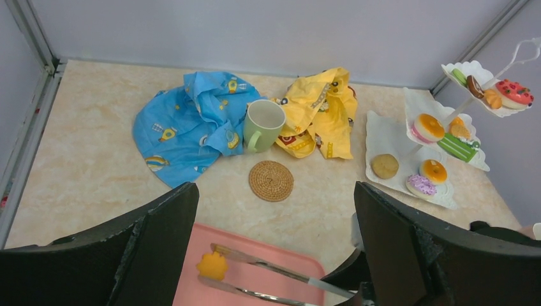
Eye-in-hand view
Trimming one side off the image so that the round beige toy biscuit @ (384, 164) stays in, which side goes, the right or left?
left
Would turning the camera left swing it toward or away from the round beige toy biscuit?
away from
